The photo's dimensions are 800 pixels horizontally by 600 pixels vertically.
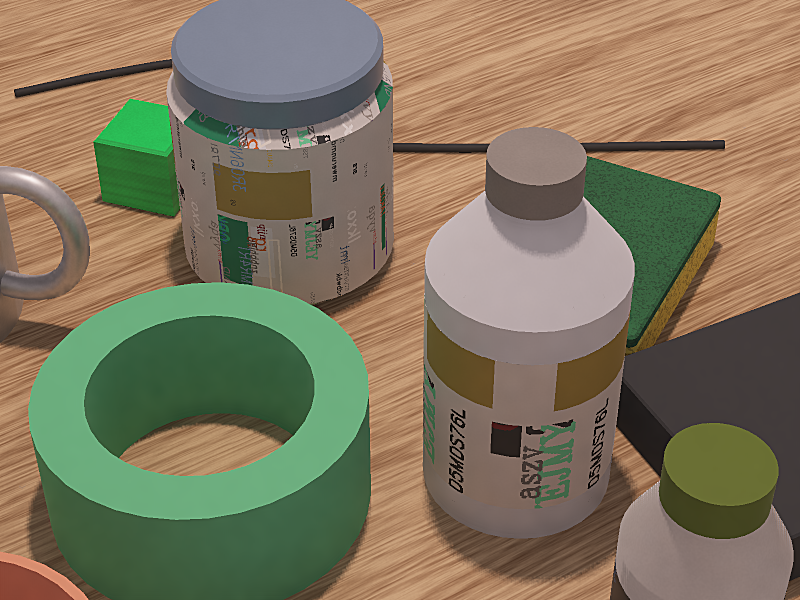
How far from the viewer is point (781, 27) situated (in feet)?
2.569

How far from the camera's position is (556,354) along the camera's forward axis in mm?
476

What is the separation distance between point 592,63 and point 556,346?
315 millimetres

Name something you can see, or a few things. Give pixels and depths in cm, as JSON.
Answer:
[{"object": "cube", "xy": [138, 159], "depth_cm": 65.1}]

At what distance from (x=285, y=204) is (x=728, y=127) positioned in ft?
0.787

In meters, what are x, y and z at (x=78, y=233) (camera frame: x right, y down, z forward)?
(-0.118, -0.024, 0.572)

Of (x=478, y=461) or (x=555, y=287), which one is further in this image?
(x=478, y=461)

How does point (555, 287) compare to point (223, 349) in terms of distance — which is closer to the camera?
point (555, 287)

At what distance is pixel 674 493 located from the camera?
410mm

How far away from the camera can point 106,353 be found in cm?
53.1

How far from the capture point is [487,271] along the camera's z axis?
0.472 m

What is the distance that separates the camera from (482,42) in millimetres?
773

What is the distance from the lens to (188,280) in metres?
0.635

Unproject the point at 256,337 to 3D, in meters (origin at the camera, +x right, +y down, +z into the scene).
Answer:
(-0.050, 0.013, 0.547)

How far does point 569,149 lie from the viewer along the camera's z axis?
1.541ft

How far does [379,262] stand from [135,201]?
11.5 cm

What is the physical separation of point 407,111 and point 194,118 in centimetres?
17.3

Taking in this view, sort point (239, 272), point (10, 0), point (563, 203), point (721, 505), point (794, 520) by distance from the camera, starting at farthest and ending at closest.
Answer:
point (10, 0) > point (239, 272) > point (794, 520) > point (563, 203) > point (721, 505)
